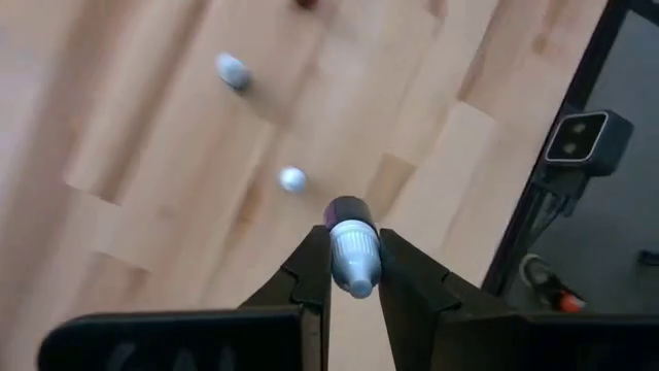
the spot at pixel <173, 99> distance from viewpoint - 26.7cm
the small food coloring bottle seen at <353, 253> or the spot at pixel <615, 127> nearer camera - The small food coloring bottle seen at <353, 253>
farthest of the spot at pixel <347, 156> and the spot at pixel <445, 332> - The spot at pixel <347, 156>
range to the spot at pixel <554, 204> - 28.5cm
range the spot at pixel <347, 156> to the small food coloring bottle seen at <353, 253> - 19.8cm
